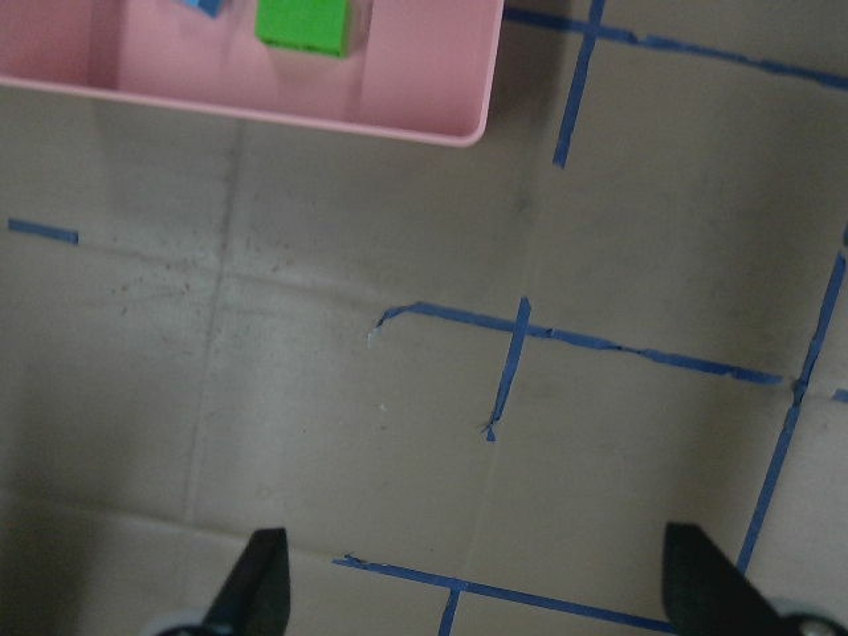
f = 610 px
> For the green block, give the up-or-down offset from the gripper's boresight in the wrist image.
1. 9.5 inches down 2. 9.5 inches up
2
> how far till the fingertips are even with the green block
1. 100.1 inches 2. 12.0 inches 3. 24.3 inches 4. 49.4 inches
2
> Checking alignment with the green block: does the arm go left or right?
1. left 2. right
1
